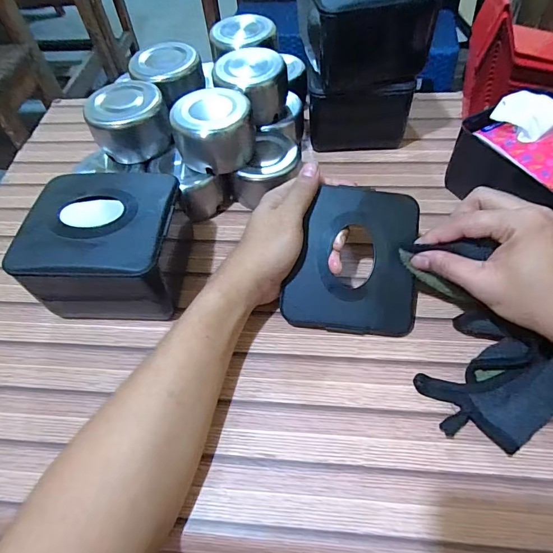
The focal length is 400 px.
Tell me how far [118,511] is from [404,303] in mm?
261

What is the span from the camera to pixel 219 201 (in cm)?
44.4

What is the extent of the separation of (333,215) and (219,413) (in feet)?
0.635

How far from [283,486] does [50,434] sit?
0.195 metres

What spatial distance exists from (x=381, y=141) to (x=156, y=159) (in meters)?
0.266

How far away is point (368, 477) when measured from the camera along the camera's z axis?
292 millimetres

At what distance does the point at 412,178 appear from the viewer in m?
0.464

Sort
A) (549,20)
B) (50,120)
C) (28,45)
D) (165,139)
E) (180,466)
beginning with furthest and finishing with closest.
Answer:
(28,45) > (549,20) > (50,120) > (165,139) > (180,466)

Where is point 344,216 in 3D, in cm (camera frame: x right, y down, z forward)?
(6.0, -5.3, 35.4)

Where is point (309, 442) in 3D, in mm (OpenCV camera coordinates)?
(25, 128, 305)

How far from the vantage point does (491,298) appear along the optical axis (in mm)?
296

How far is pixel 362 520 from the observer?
0.276 metres

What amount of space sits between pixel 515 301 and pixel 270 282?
7.30 inches

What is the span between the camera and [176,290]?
15.06 inches

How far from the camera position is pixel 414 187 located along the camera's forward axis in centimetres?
45.5

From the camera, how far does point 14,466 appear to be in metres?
0.316

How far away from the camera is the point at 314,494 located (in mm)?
287

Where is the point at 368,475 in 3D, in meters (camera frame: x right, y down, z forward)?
(0.068, 0.147, 0.292)

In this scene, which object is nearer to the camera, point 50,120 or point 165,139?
point 165,139

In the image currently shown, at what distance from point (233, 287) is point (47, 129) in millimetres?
463

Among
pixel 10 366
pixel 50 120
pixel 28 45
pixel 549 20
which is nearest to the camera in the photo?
pixel 10 366

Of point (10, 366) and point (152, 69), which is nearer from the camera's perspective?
point (10, 366)
